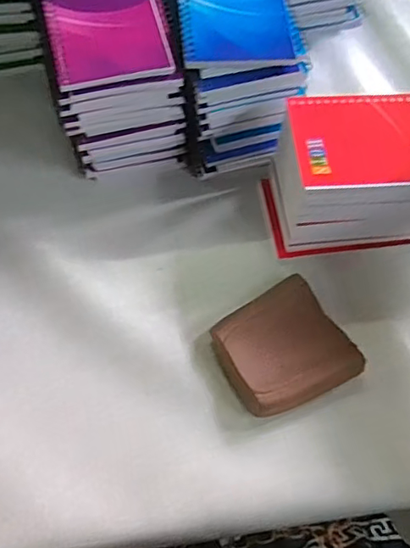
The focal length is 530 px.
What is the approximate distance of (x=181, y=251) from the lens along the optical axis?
1.448 feet

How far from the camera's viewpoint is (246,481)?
14.11 inches

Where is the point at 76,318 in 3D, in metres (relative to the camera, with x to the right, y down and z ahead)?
(-0.101, 0.035, 0.410)

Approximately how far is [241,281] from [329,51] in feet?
0.925

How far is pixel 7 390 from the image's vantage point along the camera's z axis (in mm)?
383

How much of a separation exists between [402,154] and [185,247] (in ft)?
0.594

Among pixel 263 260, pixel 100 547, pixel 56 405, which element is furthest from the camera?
pixel 263 260

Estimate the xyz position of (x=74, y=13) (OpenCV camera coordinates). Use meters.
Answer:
(-0.098, -0.194, 0.396)

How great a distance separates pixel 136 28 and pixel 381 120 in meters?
0.194

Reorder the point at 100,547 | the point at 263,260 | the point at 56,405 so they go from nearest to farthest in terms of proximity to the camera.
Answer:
1. the point at 100,547
2. the point at 56,405
3. the point at 263,260

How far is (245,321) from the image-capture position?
39.2cm

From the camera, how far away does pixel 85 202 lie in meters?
0.454

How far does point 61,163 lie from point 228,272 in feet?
0.586

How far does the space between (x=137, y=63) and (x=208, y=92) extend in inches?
2.28

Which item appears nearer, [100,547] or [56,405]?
[100,547]

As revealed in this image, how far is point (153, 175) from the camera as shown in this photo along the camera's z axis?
473 millimetres

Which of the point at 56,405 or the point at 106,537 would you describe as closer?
the point at 106,537

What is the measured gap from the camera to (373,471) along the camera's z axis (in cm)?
37.1

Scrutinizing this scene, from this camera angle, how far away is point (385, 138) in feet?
1.279

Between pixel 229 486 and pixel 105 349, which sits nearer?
pixel 229 486

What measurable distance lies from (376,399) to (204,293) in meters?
0.154

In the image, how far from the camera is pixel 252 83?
405 mm

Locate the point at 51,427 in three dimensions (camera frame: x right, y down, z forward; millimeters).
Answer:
(-110, 109, 372)
